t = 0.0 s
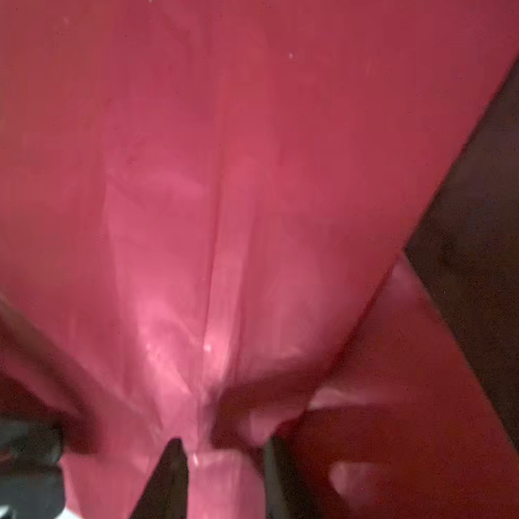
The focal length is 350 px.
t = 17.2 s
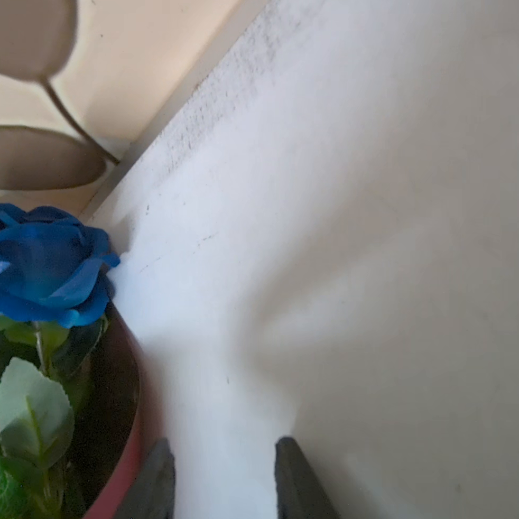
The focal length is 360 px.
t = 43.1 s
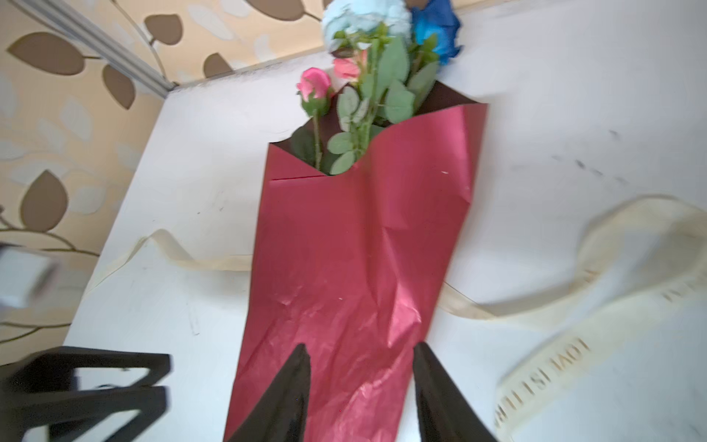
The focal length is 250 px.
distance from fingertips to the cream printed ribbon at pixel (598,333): 0.208 m
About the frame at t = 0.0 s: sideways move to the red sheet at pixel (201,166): left: 0.004 m
